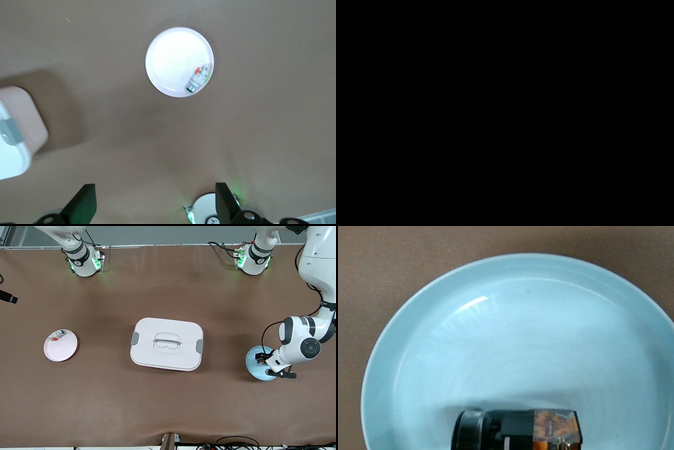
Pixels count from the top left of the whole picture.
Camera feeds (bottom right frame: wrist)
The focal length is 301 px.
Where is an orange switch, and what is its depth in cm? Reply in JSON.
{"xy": [520, 449], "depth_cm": 14.8}
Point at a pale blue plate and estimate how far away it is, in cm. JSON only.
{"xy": [425, 345], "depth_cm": 16.5}
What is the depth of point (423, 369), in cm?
17.0
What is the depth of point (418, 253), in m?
0.160
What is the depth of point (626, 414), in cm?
17.5
